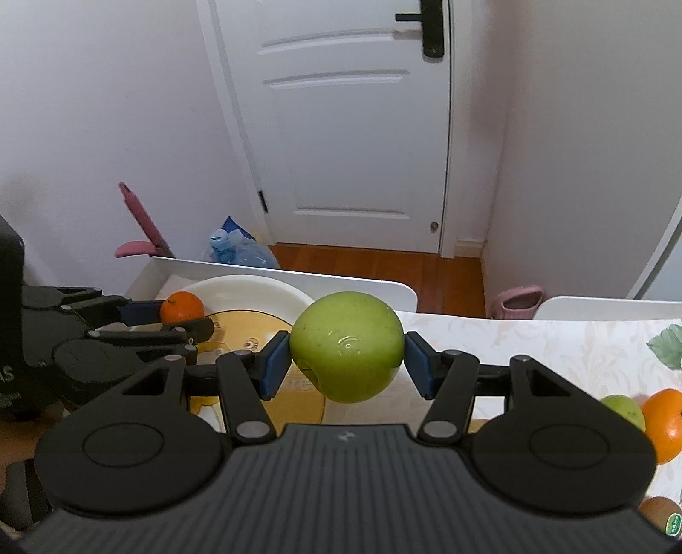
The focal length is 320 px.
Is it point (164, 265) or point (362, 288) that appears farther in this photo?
point (164, 265)

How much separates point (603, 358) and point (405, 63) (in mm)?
935

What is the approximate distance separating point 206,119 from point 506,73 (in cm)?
101.2

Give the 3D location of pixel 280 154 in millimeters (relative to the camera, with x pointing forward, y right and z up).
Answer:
(1154, -249, 424)

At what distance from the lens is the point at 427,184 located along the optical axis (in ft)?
3.675

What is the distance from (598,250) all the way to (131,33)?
45.53 inches

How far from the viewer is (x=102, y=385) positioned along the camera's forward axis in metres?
0.099

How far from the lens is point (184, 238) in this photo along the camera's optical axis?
0.964 m

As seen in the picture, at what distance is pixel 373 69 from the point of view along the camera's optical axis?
0.857m

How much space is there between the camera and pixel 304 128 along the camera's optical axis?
106.0 centimetres

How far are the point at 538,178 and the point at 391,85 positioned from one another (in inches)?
21.31

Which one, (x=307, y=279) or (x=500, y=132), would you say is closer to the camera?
(x=307, y=279)

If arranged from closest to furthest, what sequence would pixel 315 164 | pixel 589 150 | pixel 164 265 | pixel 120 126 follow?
pixel 164 265
pixel 589 150
pixel 120 126
pixel 315 164

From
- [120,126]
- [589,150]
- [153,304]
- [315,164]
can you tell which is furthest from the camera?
[315,164]

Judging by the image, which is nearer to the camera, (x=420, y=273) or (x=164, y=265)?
(x=164, y=265)

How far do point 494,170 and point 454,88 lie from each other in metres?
0.336

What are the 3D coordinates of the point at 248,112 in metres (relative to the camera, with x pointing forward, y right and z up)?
(1.045, -0.359, 0.564)

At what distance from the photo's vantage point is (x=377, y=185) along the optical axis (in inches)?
46.05

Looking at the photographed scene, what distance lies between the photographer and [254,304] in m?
0.266

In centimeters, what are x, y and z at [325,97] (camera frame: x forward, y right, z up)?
(96.0, -6.5, 55.8)

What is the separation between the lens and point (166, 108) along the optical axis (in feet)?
2.526

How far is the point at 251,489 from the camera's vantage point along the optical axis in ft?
0.132

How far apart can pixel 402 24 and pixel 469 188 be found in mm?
629
